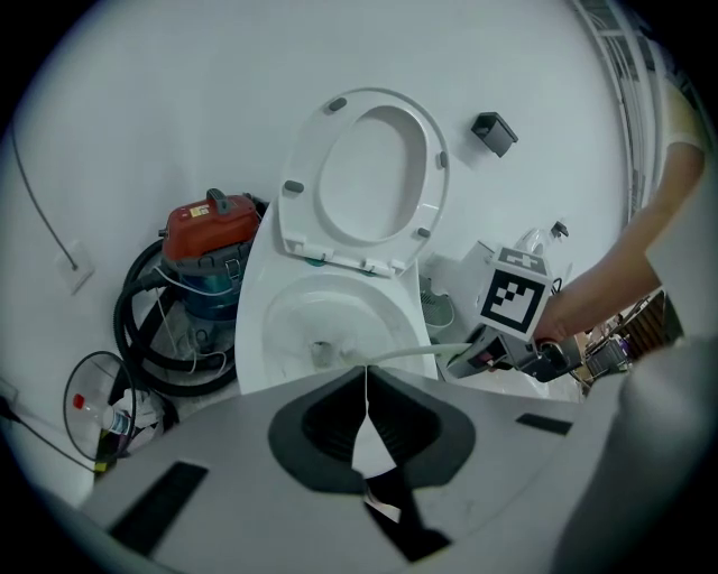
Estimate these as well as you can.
How much distance lies between the bowl at (331, 326) and the surface at (320, 296), point to point? Reply in plain English. -> In the real scene, the bowl at (331, 326) and the surface at (320, 296) are separated by 11.2 centimeters, point to point.
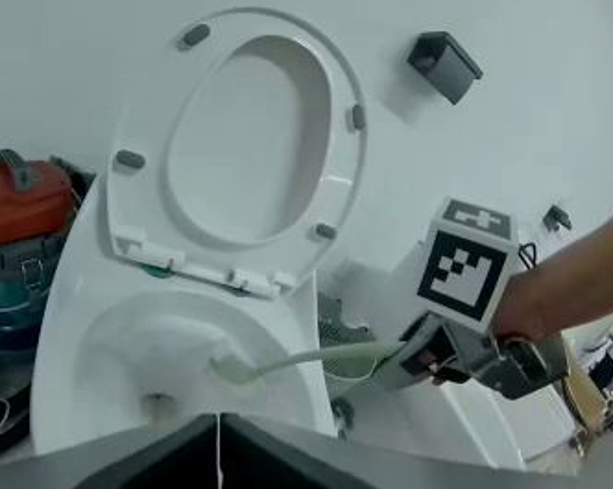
How much distance lies between the bowl at (141, 349) and the surface at (257, 168), point to point? Reply in plain English. -> In the real scene, the bowl at (141, 349) and the surface at (257, 168) are separated by 34.9 centimeters, point to point.
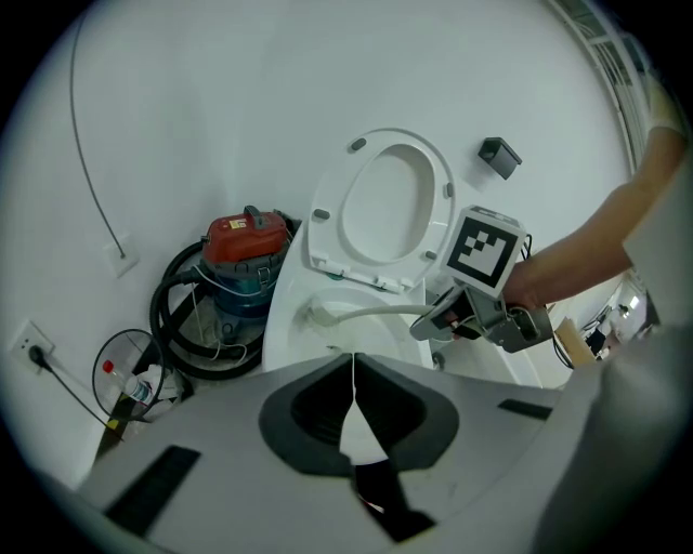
How much distance lies between the brush at (394, 310) and the surface at (431, 256), point to point? Reply in plain English. -> In the real scene, the brush at (394, 310) and the surface at (431, 256) are separated by 26.1 centimeters, point to point.
